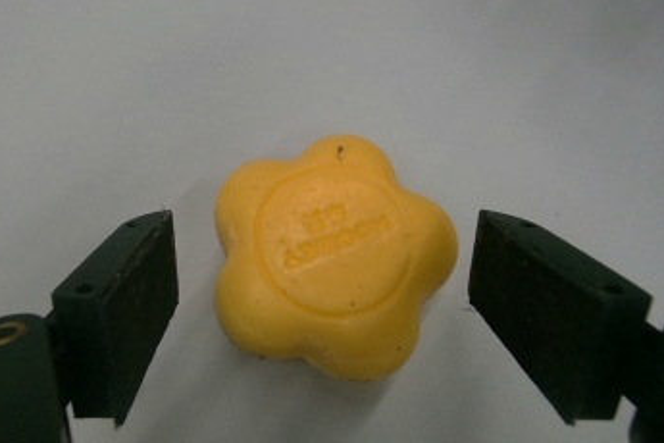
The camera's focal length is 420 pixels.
The real width of the yellow flower-shaped soap at <339, 243> is roughly 58 millimetres.
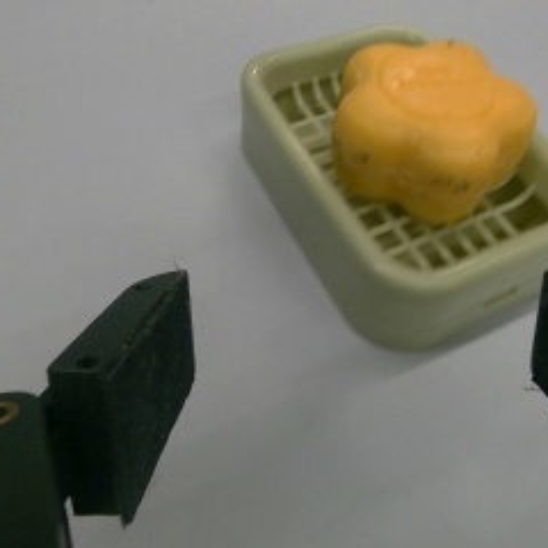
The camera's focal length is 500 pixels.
The real width of the orange flower-shaped soap at <437, 117> is roughly 60 millimetres.
